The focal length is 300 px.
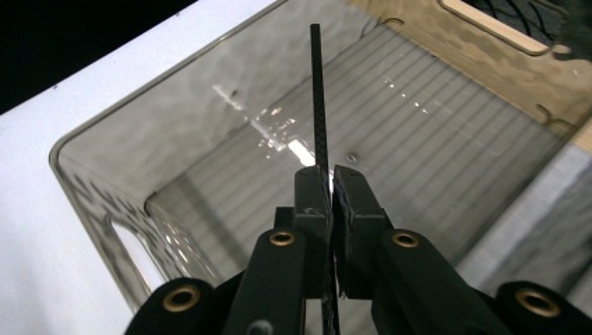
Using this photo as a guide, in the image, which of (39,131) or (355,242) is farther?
(39,131)

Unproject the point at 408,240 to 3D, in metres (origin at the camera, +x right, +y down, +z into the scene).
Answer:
(0.027, 0.017, 0.071)

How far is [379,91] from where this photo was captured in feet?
0.75

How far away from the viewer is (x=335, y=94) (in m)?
0.23

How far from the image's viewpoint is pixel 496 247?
6.87 inches

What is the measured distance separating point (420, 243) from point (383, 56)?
0.685 feet

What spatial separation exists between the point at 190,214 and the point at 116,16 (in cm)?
23.5

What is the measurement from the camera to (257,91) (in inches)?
8.35

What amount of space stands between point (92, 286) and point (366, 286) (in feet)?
0.61

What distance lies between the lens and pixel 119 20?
0.992ft

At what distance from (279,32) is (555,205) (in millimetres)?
199

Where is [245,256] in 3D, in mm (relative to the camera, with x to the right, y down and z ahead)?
(-30, 53, 184)

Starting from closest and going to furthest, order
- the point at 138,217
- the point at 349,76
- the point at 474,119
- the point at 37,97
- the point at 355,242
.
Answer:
1. the point at 355,242
2. the point at 138,217
3. the point at 474,119
4. the point at 349,76
5. the point at 37,97

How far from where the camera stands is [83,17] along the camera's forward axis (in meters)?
0.29

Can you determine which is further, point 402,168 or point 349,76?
point 349,76

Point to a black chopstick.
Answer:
(319,90)

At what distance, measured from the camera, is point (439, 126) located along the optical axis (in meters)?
0.21

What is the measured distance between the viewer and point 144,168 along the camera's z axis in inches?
7.40
